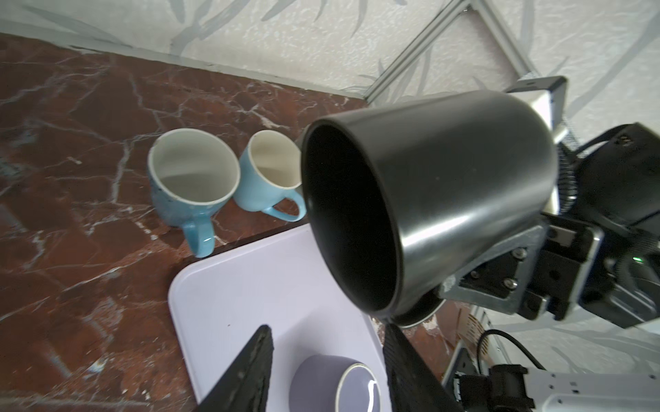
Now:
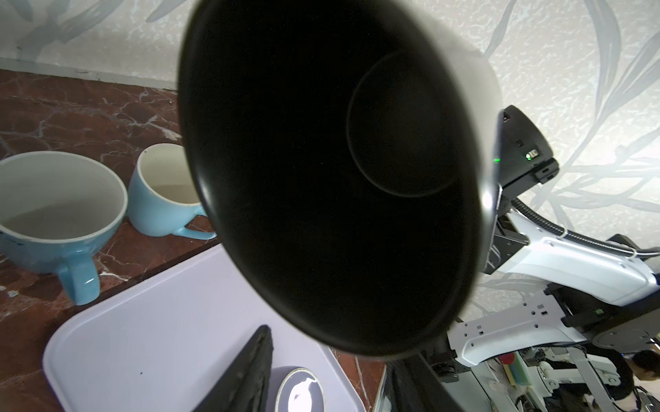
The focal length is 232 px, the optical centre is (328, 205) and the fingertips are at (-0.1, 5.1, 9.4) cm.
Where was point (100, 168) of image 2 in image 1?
[224, 147]
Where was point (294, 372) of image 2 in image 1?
[354, 366]
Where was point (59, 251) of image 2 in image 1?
[189, 210]
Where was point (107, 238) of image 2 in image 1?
[220, 206]
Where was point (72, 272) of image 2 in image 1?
[197, 229]
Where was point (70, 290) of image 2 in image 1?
[193, 243]
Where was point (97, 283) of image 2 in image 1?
[212, 242]
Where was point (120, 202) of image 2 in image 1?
[235, 178]
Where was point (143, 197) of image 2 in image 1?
[247, 175]
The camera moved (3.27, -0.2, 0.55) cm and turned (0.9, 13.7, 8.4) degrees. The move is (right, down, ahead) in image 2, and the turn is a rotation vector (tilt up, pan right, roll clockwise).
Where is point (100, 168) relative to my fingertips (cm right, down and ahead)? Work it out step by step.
Match in image 1: (224, 147)
Lens distortion: small
Without the rotation = (224, 147) rotated by (-0.9, -13.7, -8.4) degrees = (140, 165)
Disparity in x = 140 - 100 = 40 px
Pixels from centre = 140 - 328 = -188 px
Depth = (focal length × move right - pixels from centre × move ahead) / disparity = (232 × 3.27 - (-188) × 0.55) / 40 = (758.64 - (-103.4)) / 40 = 862.04 / 40 = 21.6 cm
Right of the camera ≈ -21.4 cm
Down from the camera ≈ -3.2 cm
From the fingertips = (right, down, depth) - fingertips = (-21.4, -3.2, 21.6) - (-0.1, 5.1, 9.4) = (-21.3, -8.3, 12.2) cm
Is that point where the fingertips would close? no
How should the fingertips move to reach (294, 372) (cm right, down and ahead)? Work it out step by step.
Match in image 1: (354, 366)
Lens distortion: small
Without the rotation = (354, 366) rotated by (-0.9, -13.7, -8.4) degrees = (322, 368)
Disparity in x = 322 - 294 = 28 px
Pixels from centre = 322 - 328 = -6 px
Depth = (focal length × move right - pixels from centre × move ahead) / disparity = (232 × 3.27 - (-6) × 0.55) / 28 = (758.64 - (-3.3)) / 28 = 761.94 / 28 = 27.2 cm
Right of the camera ≈ -4.0 cm
Down from the camera ≈ 18.4 cm
From the fingertips = (right, down, depth) - fingertips = (-4.0, 18.4, 27.2) - (-0.1, 5.1, 9.4) = (-3.9, 13.3, 17.8) cm
Is that point where the fingertips would close? no
